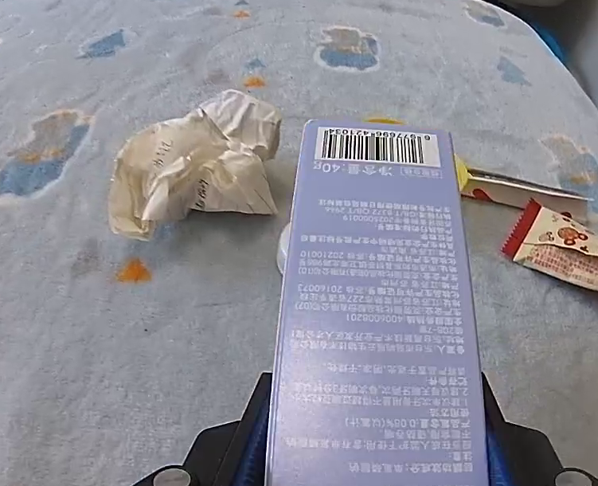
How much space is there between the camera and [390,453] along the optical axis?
83 millimetres

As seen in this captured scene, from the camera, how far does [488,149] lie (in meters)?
0.30

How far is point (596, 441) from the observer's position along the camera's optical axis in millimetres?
165

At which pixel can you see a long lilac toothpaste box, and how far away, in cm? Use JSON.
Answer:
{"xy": [377, 370], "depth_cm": 9.4}

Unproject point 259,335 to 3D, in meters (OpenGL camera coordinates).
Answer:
(-0.016, -0.036, -0.193)

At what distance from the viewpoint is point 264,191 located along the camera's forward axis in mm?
225

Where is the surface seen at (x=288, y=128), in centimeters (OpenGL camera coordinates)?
(-0.7, 6.9, -29.0)

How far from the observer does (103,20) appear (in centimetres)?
39.1

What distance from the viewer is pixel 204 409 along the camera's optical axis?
0.557 feet

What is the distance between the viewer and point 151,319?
0.636 ft

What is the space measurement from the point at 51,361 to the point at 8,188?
0.391ft

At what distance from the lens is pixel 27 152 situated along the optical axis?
261 mm

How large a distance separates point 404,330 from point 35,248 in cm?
18.9

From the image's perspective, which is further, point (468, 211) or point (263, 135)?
point (468, 211)

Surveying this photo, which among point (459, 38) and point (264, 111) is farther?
point (459, 38)

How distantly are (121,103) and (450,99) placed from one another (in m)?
0.23

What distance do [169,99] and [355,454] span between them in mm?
274

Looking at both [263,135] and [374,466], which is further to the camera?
[263,135]
